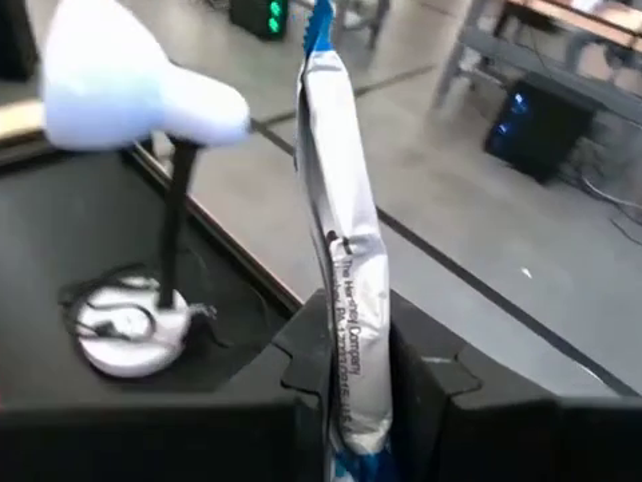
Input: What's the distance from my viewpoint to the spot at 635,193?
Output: I'd estimate 2.65 meters.
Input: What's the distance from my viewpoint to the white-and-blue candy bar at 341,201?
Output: I'd estimate 0.08 meters.
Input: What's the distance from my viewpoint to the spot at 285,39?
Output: I'd estimate 3.48 meters.
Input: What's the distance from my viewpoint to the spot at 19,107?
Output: I'd estimate 0.80 meters.
